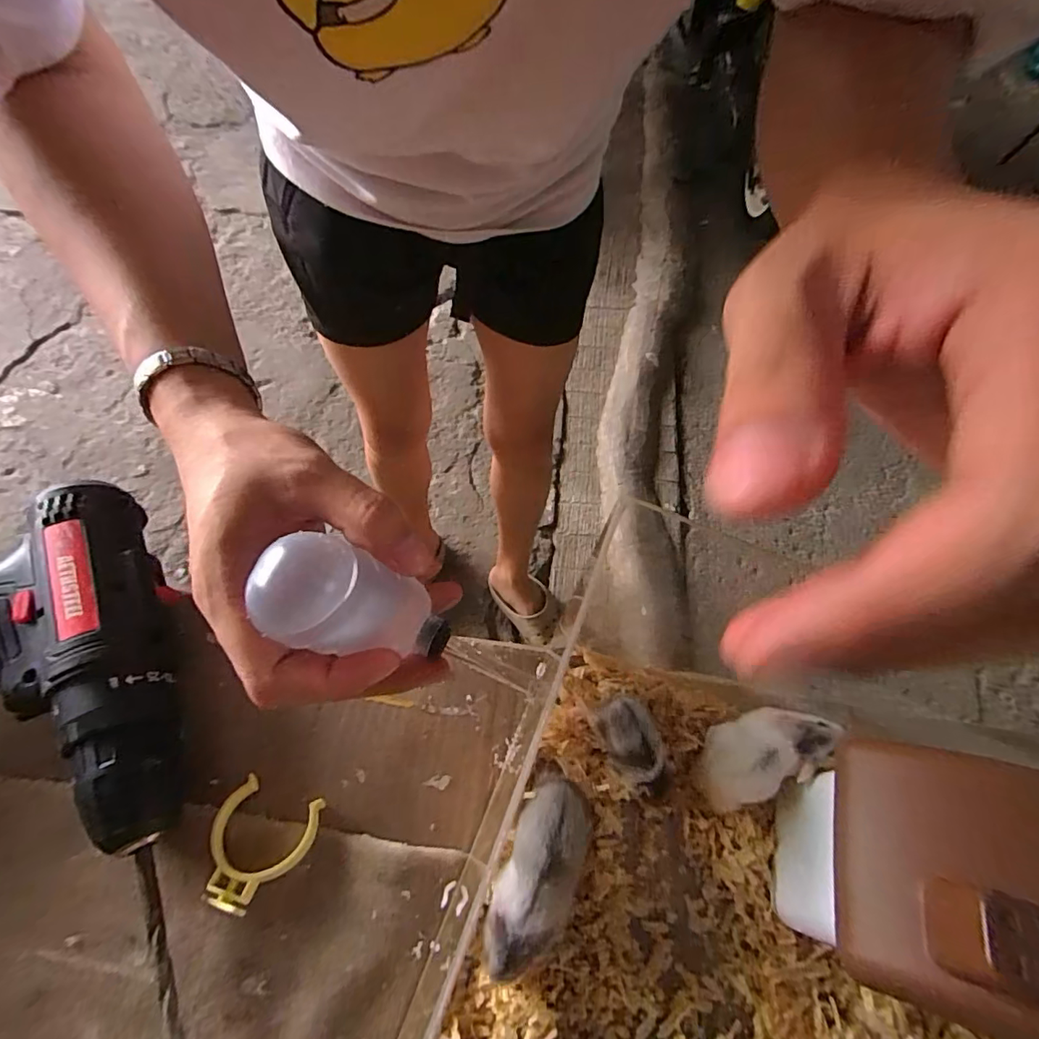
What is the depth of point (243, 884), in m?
0.23
